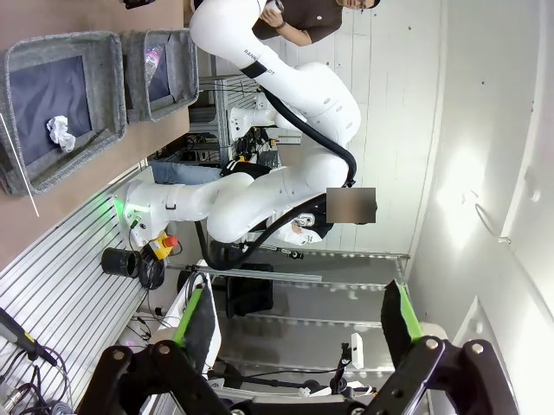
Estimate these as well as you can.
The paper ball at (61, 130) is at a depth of 1.4 ft.
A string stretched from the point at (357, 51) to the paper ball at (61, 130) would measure 10.6 ft.
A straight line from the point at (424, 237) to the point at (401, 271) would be 2.3 ft long.
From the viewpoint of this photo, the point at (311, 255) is 14.4 ft away.
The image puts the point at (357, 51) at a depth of 9.8 ft.
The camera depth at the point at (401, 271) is 13.9 ft.
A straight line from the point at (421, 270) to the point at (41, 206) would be 13.5 ft long.
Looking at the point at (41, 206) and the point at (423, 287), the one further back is the point at (423, 287).
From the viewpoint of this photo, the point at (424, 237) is 12.4 ft away.
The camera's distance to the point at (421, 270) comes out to 12.5 ft.
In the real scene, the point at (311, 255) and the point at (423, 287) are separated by 5.3 ft, point to point.
